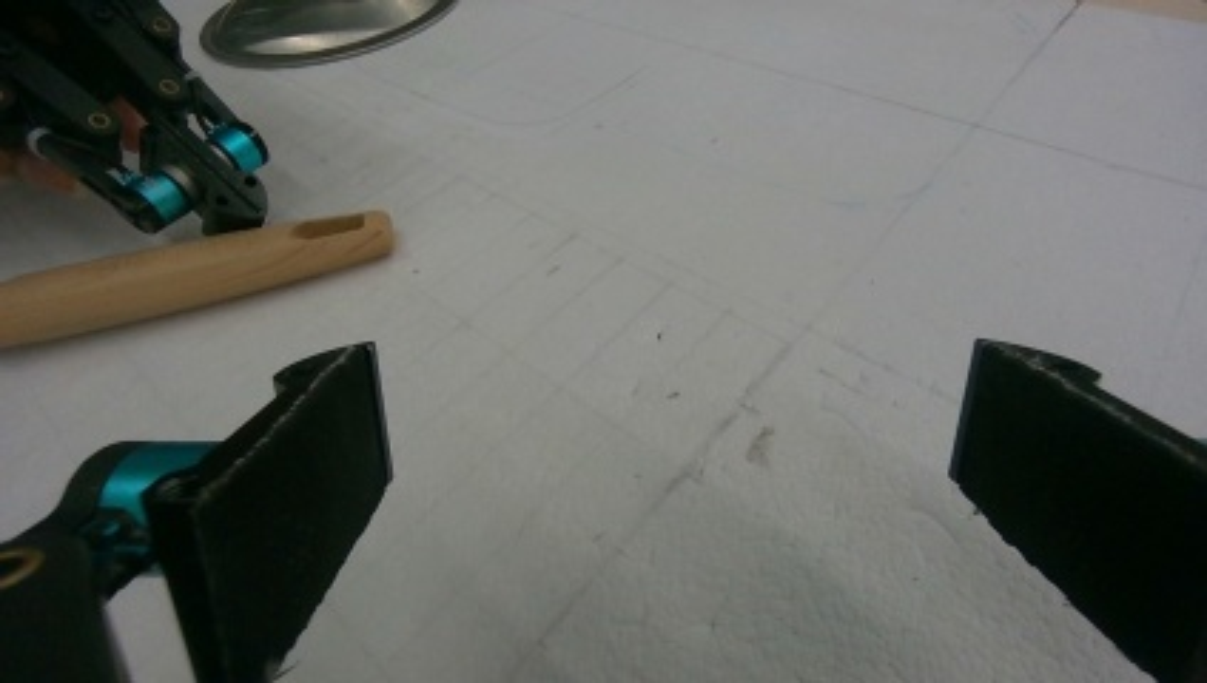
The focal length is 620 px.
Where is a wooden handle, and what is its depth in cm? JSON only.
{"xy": [81, 297], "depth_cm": 17.4}
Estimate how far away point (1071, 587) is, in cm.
7.5
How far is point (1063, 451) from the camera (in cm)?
7.5
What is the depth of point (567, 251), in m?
0.195
